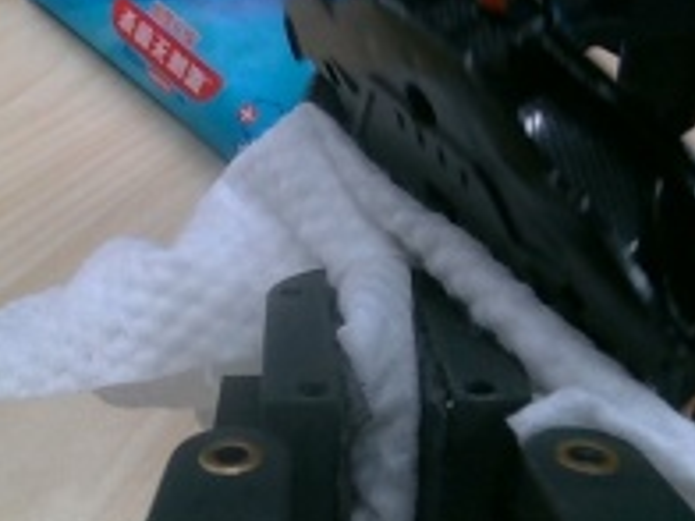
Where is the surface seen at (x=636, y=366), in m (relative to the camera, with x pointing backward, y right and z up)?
(-0.081, 0.030, -0.011)

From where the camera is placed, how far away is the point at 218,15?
0.267m

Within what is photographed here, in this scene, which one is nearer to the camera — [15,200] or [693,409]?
[693,409]

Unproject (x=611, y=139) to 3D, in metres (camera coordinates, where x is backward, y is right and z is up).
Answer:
(-0.078, 0.026, 0.012)

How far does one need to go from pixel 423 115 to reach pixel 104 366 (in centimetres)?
5.6

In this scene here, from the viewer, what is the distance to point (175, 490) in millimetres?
63

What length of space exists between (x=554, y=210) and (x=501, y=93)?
0.013m

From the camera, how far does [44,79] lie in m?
0.292

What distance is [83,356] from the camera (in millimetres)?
107

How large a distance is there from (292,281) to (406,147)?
0.022m

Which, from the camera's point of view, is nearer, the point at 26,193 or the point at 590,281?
the point at 590,281

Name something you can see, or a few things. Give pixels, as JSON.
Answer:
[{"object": "white wipe", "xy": [249, 288]}]

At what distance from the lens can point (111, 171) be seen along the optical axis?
269mm

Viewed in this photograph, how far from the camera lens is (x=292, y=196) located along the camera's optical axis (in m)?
0.112

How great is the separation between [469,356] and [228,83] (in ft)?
0.677

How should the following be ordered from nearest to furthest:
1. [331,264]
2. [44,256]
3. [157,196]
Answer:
[331,264] < [44,256] < [157,196]

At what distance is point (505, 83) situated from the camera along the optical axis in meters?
0.078

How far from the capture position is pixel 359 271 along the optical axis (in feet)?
0.320
